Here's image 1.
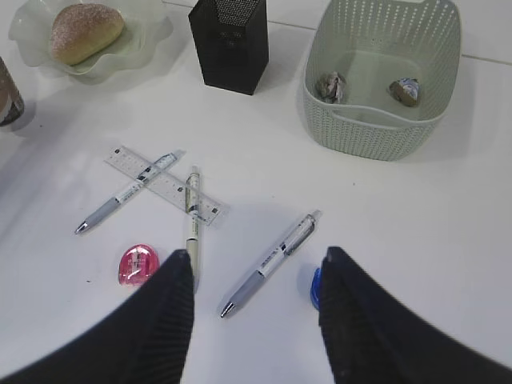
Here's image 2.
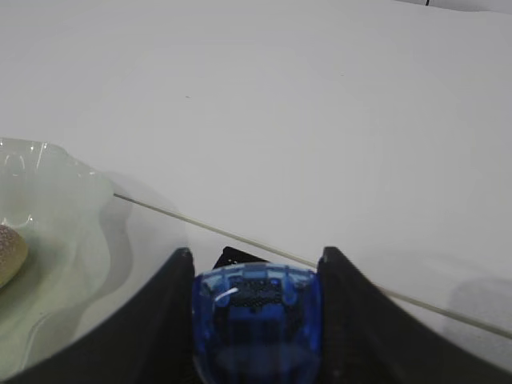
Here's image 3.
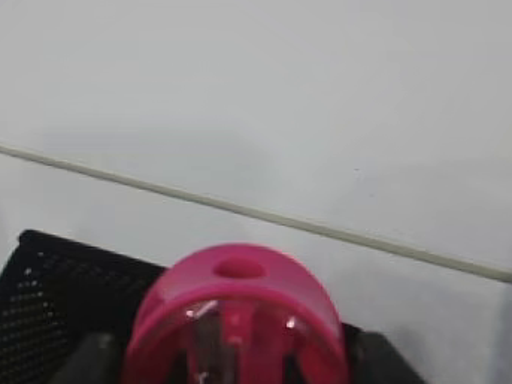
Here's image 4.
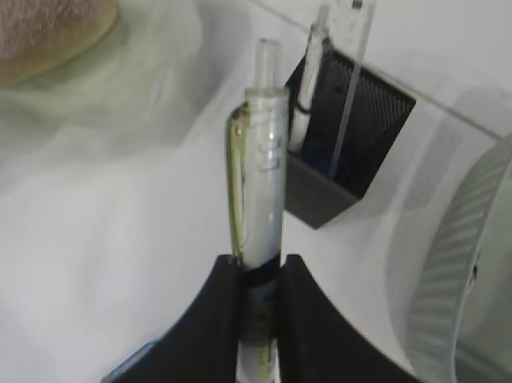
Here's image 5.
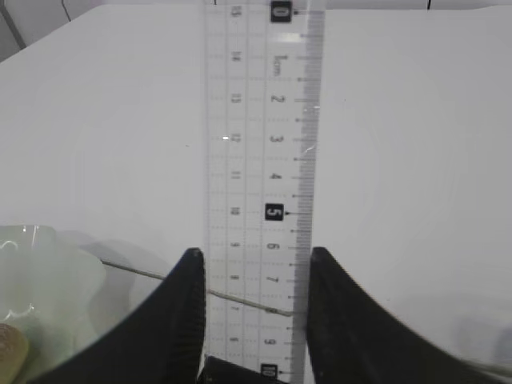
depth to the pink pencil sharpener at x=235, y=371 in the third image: 0.109 m
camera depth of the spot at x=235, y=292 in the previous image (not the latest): 0.094 m
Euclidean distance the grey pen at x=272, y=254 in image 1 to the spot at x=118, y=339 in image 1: 0.339 m
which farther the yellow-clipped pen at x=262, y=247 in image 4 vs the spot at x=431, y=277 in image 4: the spot at x=431, y=277 in image 4
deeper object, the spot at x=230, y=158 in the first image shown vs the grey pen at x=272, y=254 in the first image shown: the spot at x=230, y=158 in the first image shown
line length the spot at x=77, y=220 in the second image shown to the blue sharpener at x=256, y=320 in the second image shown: 0.240 m
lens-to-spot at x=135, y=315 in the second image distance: 0.080 m
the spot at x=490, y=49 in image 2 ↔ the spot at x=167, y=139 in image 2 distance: 0.459 m
